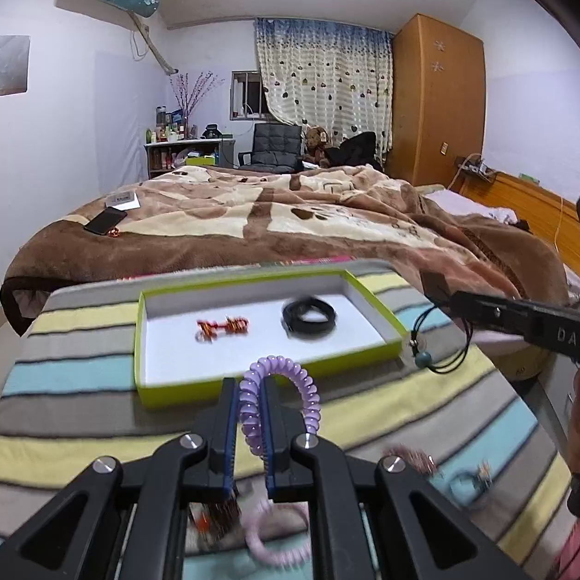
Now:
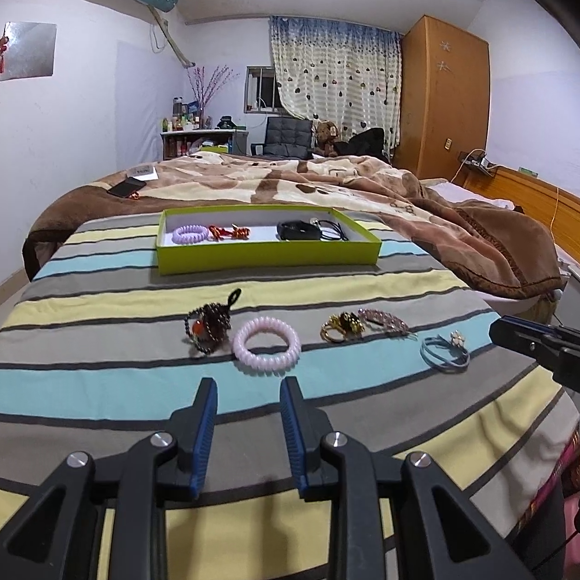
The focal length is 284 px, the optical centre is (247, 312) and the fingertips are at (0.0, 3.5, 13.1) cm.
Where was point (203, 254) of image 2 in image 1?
[193, 389]
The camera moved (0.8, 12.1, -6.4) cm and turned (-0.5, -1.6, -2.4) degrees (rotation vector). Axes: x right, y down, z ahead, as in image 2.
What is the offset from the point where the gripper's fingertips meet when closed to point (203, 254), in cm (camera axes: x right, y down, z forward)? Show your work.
In image 1: (193, 389)
Lens distortion: small
Corrected for the turn = (193, 389) rotated by (0.5, 1.6, 2.4) degrees = (198, 384)
Parallax in y = 384 - 254 = 130 px
Pixels from centre = 384 - 312 = 72 px
Depth = (focal length * move down - pixels from centre * move ahead) / parallax = (284 * 12.1 - 72 * (-6.4)) / 130 = (3436.4 - (-460.8)) / 130 = 3897.2 / 130 = 30.0 cm
Right of the camera: about -4.7 cm
Down from the camera: about -6.3 cm
From the fingertips = (right, down, depth) - fingertips = (-4.7, -6.3, 30.0) - (0.0, 3.5, 13.1) = (-4.7, -9.8, 16.9) cm
Between the fingers? no
